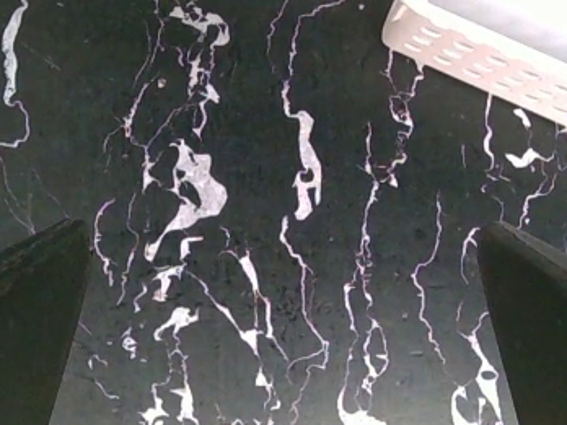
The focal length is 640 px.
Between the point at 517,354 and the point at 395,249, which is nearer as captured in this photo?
the point at 517,354

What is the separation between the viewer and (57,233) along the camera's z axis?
134mm

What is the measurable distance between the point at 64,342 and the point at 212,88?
0.191 metres

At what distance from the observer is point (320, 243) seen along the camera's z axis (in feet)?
1.018

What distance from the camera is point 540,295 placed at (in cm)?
11.6

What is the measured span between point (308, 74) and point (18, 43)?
0.141 m

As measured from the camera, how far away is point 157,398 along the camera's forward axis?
0.307 meters

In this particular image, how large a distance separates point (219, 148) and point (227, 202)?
0.086ft

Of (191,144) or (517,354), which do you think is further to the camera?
(191,144)

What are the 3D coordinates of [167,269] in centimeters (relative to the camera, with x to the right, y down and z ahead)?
(-5.5, 2.7, 30.6)

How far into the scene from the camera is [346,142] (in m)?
0.311

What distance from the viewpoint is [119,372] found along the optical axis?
30.6cm

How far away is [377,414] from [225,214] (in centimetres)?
12.0

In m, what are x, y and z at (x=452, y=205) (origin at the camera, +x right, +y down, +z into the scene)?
(0.083, -0.003, 0.314)

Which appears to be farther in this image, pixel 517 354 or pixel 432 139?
pixel 432 139

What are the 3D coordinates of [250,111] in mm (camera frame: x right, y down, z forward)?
(-16, -49, 308)

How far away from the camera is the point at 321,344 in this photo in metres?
0.311

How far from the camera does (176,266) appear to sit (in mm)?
307

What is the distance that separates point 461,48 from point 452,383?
0.160 m

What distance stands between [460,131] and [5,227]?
0.224m

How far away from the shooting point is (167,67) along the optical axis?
30.5 centimetres
